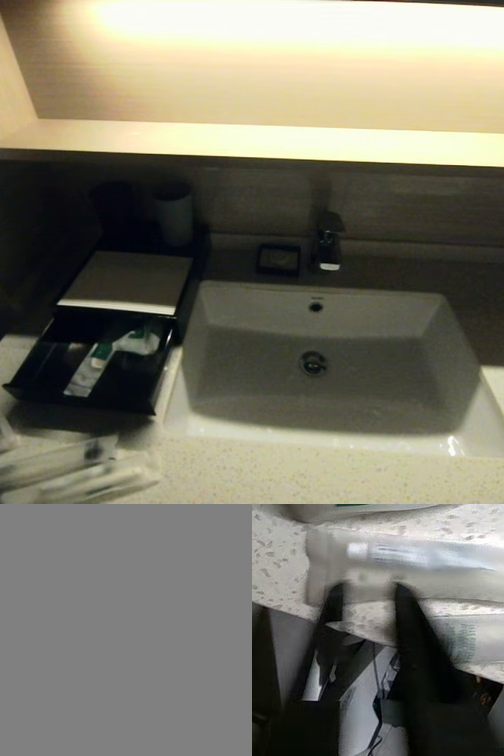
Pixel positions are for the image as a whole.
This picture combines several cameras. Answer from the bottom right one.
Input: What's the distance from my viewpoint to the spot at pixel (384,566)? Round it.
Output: The distance from the camera to the spot at pixel (384,566) comes out to 0.18 meters.
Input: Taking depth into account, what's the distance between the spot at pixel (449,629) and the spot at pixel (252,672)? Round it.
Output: The distance separating the spot at pixel (449,629) and the spot at pixel (252,672) is roughly 1.12 meters.
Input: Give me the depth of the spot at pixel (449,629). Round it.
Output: The spot at pixel (449,629) sits 0.20 meters from the camera.
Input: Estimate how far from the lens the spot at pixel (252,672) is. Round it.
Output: The estimated depth of the spot at pixel (252,672) from the camera is 1.20 meters.
